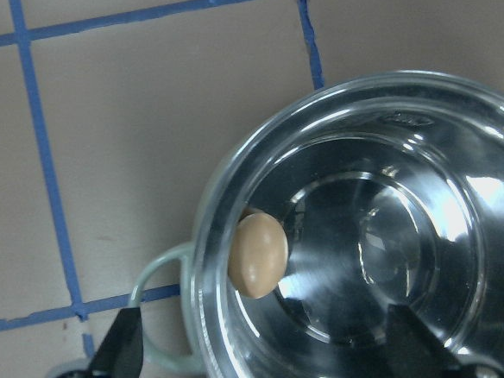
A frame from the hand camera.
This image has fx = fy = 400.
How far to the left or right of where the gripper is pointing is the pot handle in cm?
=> 4 left
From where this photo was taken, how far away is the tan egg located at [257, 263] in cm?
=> 27
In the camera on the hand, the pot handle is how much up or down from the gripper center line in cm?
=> 6 down
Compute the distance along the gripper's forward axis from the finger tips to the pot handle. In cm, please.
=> 6
